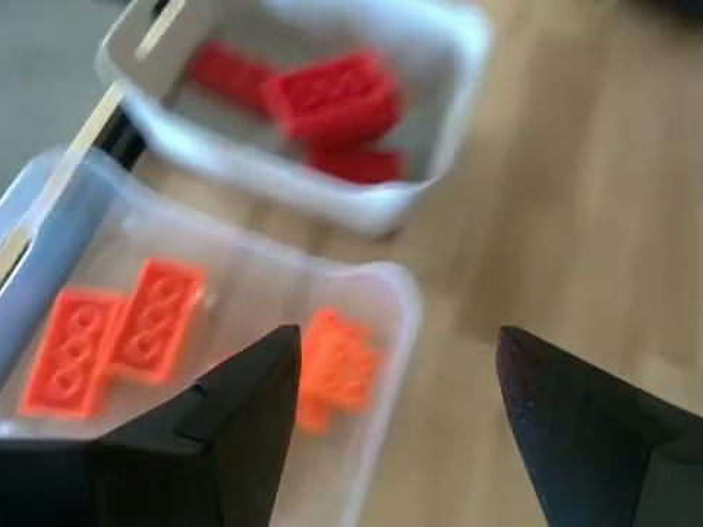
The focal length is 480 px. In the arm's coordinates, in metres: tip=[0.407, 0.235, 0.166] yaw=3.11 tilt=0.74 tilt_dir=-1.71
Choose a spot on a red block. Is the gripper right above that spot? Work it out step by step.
Red block: at (65, 381)
Going straight down, the gripper lands at: (357, 409)
Gap right in the image ≈ -0.147 m
Gap up in the image ≈ 0.012 m
Image right, in the arm's axes = (cos(yaw), sin(yaw)) = (cos(3.11), sin(3.11)) = (-1.000, 0.032)
Image up, in the arm's axes = (-sin(yaw), cos(yaw)) = (-0.032, -1.000)
Move = gap right * image right + gap up * image up = -0.147 * (-1.000, 0.032) + 0.012 * (-0.032, -1.000) = (0.147, -0.017) m
Goal = tip + move = (0.407, 0.235) + (0.147, -0.017) = (0.554, 0.218) m
Distance to move = sqrt(0.147^2 + (-0.017)^2) = 0.148 m
Lined up (within 0.02 m)? 0.148 >= 0.02, so no
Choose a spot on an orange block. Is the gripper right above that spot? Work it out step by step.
Orange block: at (170, 287)
Going straight down, the gripper lands at: (357, 409)
Gap right in the image ≈ -0.102 m
Gap up in the image ≈ 0.064 m
Image right, in the arm's axes = (cos(yaw), sin(yaw)) = (cos(3.11), sin(3.11)) = (-1.000, 0.032)
Image up, in the arm's axes = (-sin(yaw), cos(yaw)) = (-0.032, -1.000)
Move = gap right * image right + gap up * image up = -0.102 * (-1.000, 0.032) + 0.064 * (-0.032, -1.000) = (0.100, -0.067) m
Goal = tip + move = (0.407, 0.235) + (0.100, -0.067) = (0.507, 0.168) m
Distance to move = sqrt(0.100^2 + (-0.067)^2) = 0.120 m
Lined up (within 0.02 m)? 0.120 >= 0.02, so no
